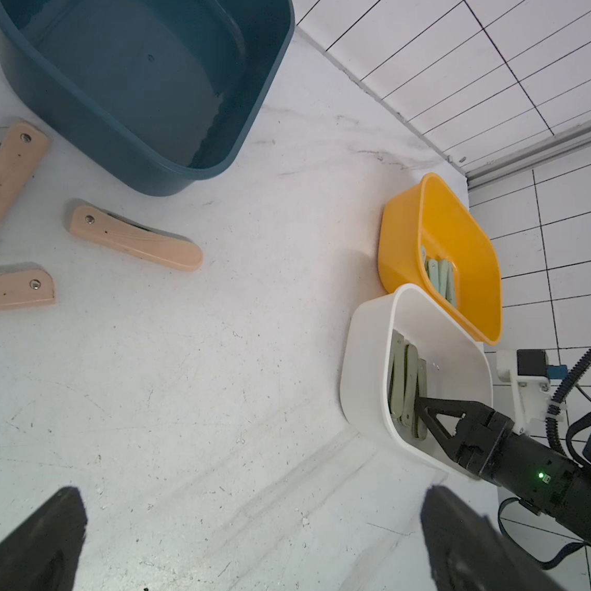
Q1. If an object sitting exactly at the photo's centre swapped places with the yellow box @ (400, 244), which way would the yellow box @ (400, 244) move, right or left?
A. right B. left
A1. B

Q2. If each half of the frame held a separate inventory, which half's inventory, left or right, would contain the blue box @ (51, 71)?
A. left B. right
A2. A

